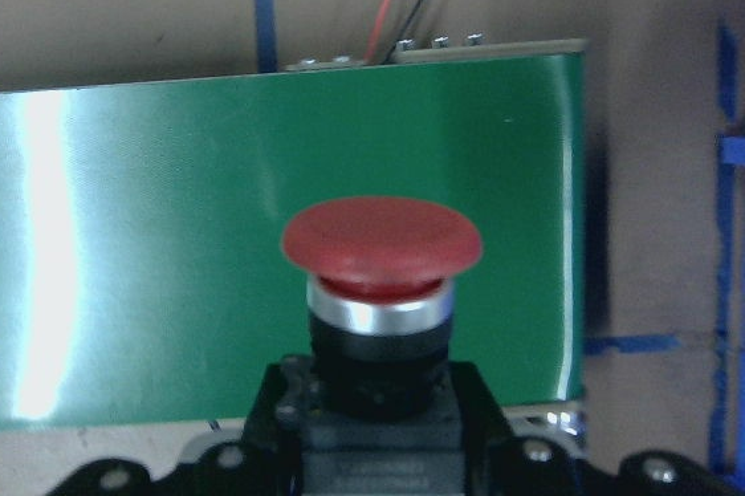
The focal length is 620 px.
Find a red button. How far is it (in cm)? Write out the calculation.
Position in the image: (375, 249)
Opposite edges: (284, 249), (481, 249)
Apparent span = 481 - 284 = 197 px
Physical span ≈ 4.3 cm
Distance = focal length · physical span / apparent span = 620 · 4.3 / 197 = 13.5 cm
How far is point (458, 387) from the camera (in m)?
0.142
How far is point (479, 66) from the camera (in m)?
0.251
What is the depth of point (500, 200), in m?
0.260
